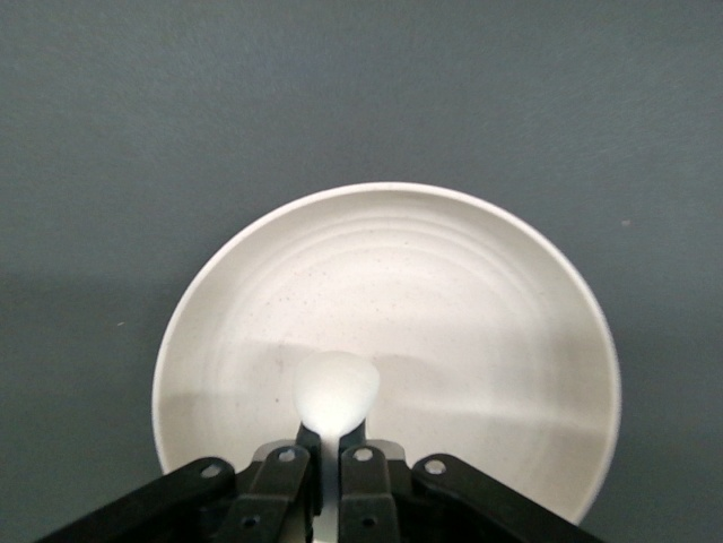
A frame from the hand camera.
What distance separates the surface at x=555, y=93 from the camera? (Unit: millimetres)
about 192 millimetres

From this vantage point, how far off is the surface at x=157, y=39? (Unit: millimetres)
about 186 millimetres

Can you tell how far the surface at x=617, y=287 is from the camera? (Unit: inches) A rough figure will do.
about 8 inches

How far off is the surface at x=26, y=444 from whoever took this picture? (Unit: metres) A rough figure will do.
about 0.22 metres

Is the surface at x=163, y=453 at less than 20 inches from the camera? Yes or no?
yes

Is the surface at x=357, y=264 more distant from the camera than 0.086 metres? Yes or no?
yes

